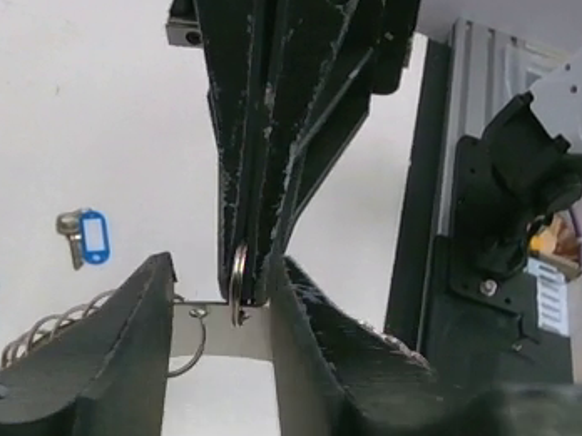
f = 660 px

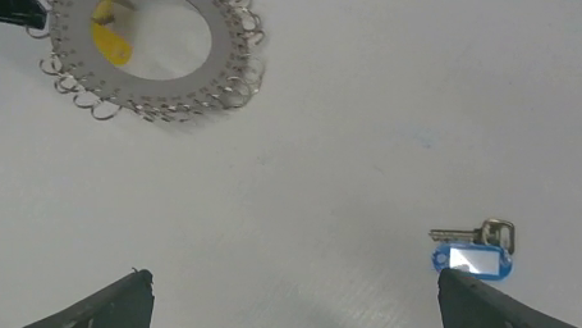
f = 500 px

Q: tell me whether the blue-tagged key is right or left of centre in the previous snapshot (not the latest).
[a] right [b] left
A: [b]
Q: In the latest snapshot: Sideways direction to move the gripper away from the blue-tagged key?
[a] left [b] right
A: [a]
